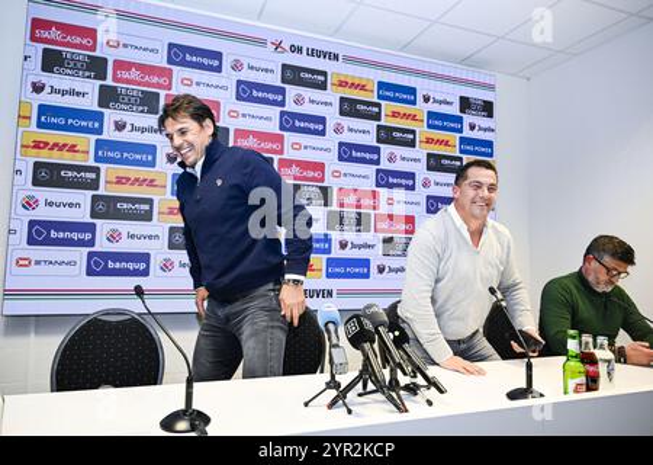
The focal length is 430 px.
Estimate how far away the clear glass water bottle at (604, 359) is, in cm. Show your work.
Opposite edges: (602, 335), (609, 387)
True size across the view: about 18.6 cm
Size in the image = sqrt((609 - 602)^2 + (387 - 335)^2) = 52 px
Depth = focal length * true size / size in the image = 430 * 18.6 / 52 = 153.8 cm
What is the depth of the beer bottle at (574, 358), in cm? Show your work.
Opposite edges: (574, 329), (574, 393)
True size across the view: about 19.1 cm
Size in the image = 393 - 329 = 64 px
Depth = focal length * true size / size in the image = 430 * 19.1 / 64 = 128.3 cm
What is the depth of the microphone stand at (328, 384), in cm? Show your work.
Opposite edges: (331, 348), (304, 406)
True size across the view: about 16.9 cm
Size in the image = sqrt((331 - 304)^2 + (406 - 348)^2) = 64 px
Depth = focal length * true size / size in the image = 430 * 16.9 / 64 = 113.5 cm
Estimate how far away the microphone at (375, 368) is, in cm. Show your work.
Opposite edges: (360, 314), (401, 412)
True size across the view: about 28.1 cm
Size in the image = sqrt((401 - 360)^2 + (412 - 314)^2) = 106 px
Depth = focal length * true size / size in the image = 430 * 28.1 / 106 = 114.0 cm
